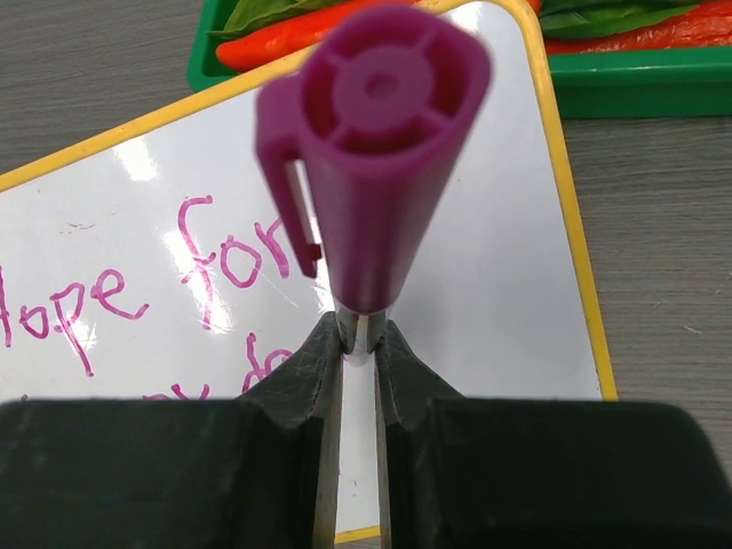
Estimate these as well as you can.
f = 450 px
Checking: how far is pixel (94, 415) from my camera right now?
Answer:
3.4 centimeters
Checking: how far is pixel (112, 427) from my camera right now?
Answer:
3.3 centimeters
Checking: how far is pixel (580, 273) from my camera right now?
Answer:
16.8 centimeters
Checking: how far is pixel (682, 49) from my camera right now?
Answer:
20.1 centimeters
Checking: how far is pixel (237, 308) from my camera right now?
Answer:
18.3 centimeters
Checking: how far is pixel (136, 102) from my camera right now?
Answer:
35.6 centimeters
